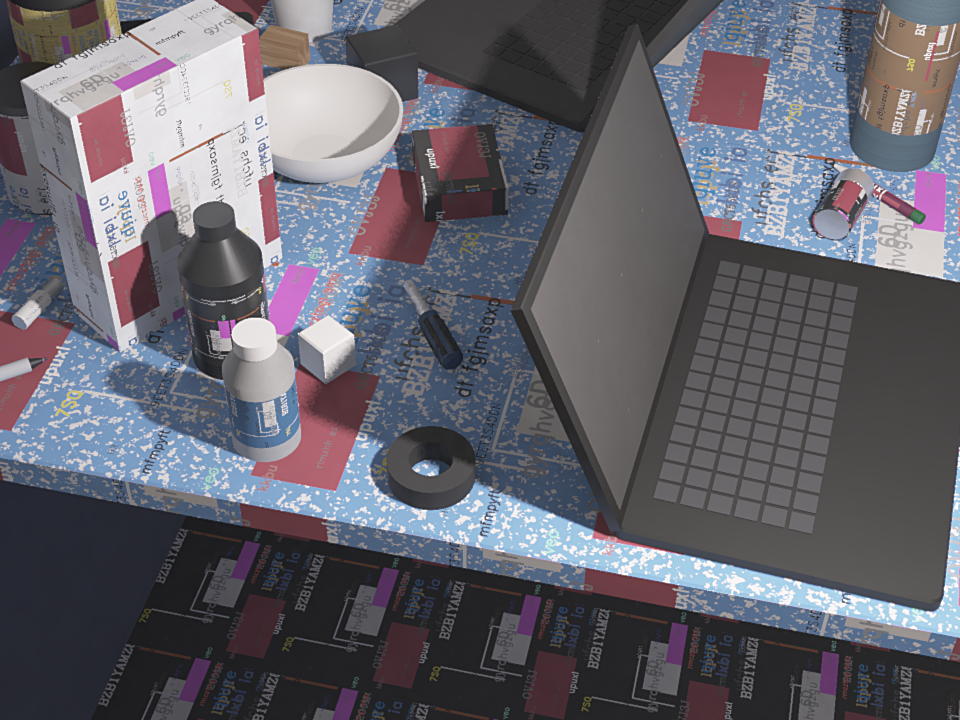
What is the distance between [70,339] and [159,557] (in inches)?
41.04

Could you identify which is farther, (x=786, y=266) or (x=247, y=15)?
(x=247, y=15)

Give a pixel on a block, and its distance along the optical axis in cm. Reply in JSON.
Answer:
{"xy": [284, 48], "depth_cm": 147.3}

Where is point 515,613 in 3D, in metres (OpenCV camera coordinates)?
(0.049, 0.352, 2.187)

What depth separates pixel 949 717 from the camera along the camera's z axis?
2075 mm

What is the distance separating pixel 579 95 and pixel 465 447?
45.2cm

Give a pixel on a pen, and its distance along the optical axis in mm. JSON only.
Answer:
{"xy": [893, 201], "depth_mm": 1345}

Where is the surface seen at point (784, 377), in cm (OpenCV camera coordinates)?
(23.0, 1.3, 118.8)

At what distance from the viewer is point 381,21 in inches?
61.04

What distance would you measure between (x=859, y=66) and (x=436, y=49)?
40.4 cm

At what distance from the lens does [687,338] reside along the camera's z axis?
47.99 inches

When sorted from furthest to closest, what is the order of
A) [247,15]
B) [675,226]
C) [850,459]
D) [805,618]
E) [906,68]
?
1. [247,15]
2. [906,68]
3. [675,226]
4. [850,459]
5. [805,618]

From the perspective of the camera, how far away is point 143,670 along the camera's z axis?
2116 mm

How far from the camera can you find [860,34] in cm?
154.2

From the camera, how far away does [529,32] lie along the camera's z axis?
1.516 metres

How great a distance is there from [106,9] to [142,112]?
0.244 metres

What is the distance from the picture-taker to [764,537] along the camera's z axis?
108.0 centimetres

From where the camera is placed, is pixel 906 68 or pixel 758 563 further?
pixel 906 68

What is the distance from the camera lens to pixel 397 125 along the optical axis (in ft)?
4.418
